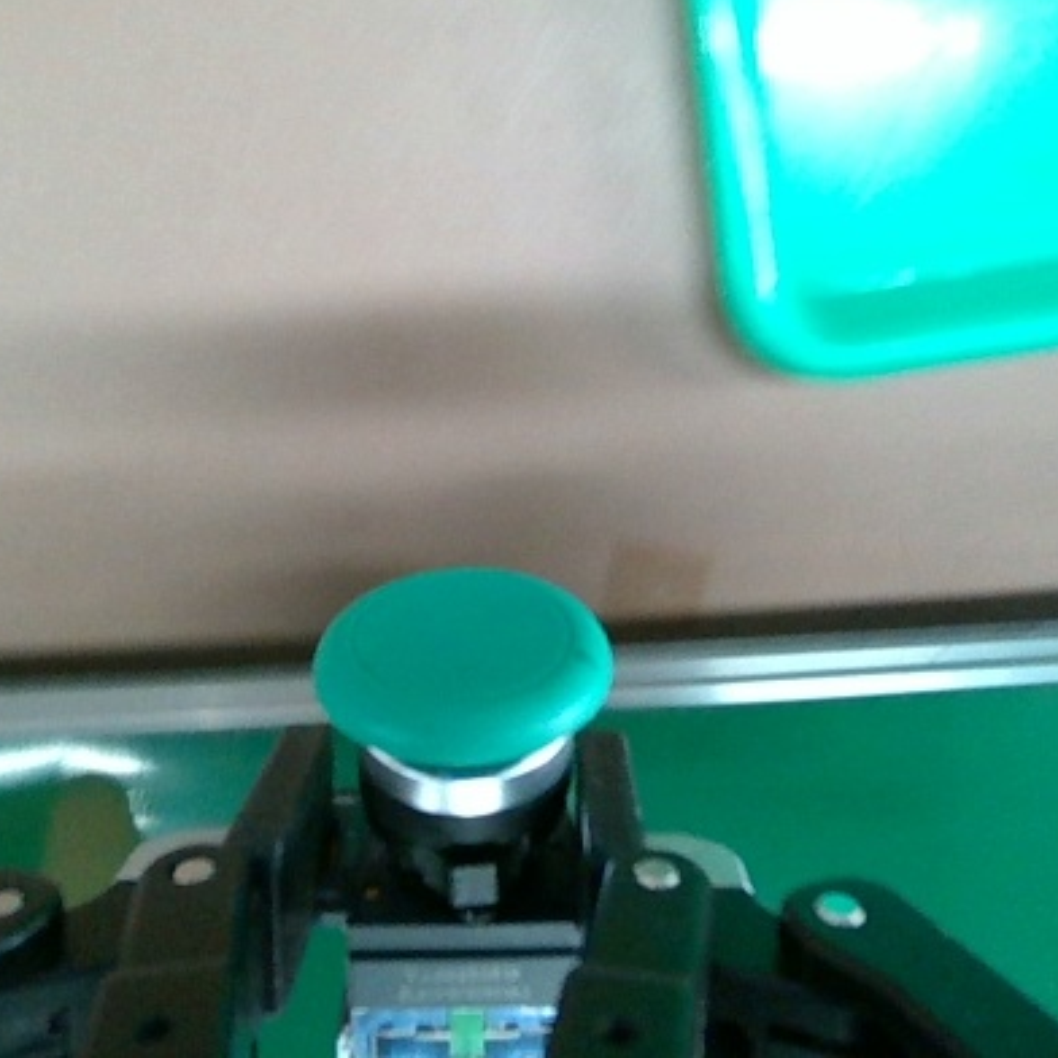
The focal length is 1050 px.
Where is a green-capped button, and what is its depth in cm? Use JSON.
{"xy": [457, 667], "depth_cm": 13.7}
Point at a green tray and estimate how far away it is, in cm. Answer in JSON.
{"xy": [1040, 25], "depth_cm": 27.2}
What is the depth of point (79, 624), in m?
0.32
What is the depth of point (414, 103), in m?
0.28
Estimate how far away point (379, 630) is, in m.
0.14
